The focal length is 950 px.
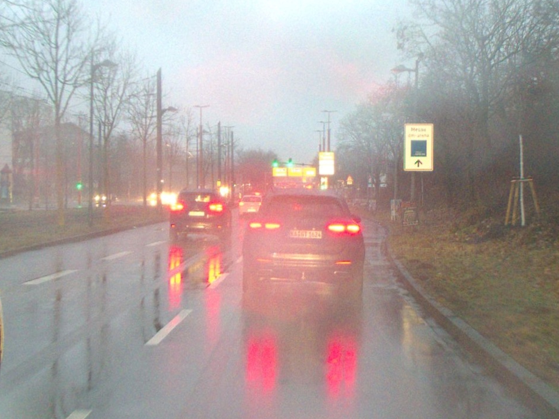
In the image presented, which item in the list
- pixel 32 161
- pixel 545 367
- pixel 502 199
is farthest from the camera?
pixel 502 199

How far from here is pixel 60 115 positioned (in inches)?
1119

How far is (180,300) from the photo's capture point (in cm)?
1371

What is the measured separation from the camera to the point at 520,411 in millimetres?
7337

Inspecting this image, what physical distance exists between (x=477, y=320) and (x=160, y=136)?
41.7m

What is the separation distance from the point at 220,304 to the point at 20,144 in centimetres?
1633

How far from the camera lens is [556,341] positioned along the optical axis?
31.6ft

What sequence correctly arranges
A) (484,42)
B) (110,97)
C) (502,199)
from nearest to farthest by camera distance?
(502,199) → (484,42) → (110,97)

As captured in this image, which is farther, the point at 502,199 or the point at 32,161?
the point at 502,199

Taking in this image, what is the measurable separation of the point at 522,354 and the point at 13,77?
2228 cm

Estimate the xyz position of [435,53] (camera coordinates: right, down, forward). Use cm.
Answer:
(587, -561, 3571)

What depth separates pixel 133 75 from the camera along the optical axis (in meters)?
41.0

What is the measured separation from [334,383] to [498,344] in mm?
4574

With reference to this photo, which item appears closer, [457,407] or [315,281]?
[315,281]

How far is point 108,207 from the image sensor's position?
1634 inches

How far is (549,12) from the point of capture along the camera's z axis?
34506mm

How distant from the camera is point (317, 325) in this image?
13615 millimetres

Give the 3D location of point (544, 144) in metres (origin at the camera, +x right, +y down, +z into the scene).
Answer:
(9.34, -2.16, 33.37)

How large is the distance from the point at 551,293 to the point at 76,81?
22891 mm

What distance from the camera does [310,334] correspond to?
44.7 feet

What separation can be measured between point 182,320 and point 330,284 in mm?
2759

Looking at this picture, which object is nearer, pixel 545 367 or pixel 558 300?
pixel 545 367

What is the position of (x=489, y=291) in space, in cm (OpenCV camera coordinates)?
(316, 117, 1430)
